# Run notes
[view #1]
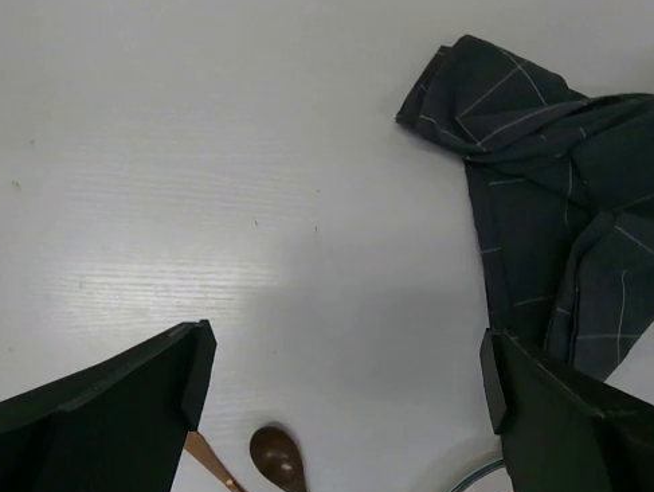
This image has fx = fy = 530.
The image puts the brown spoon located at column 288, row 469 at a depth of 0.378 meters.
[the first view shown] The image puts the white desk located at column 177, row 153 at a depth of 0.399 meters.
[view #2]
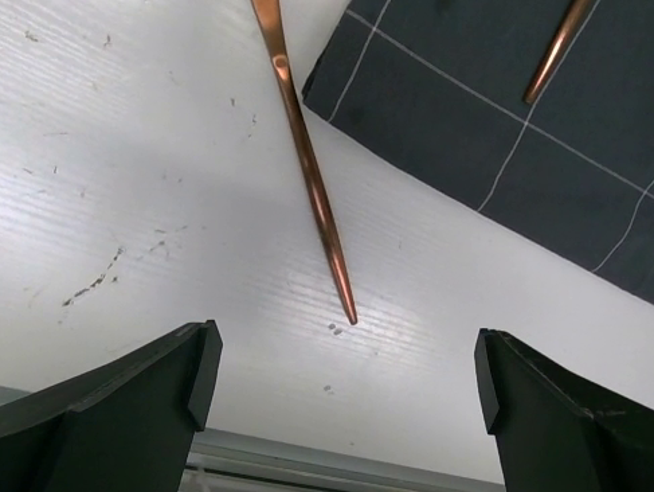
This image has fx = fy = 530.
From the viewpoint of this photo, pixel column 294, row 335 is 0.289 meters away.
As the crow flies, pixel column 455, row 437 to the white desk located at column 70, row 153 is 0.287 meters.
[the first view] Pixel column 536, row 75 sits 0.403 meters from the camera.
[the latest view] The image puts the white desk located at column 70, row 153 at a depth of 0.229 meters.
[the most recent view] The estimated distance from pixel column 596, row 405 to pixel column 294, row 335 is 0.215 meters.
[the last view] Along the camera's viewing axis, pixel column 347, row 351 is 0.301 meters out.
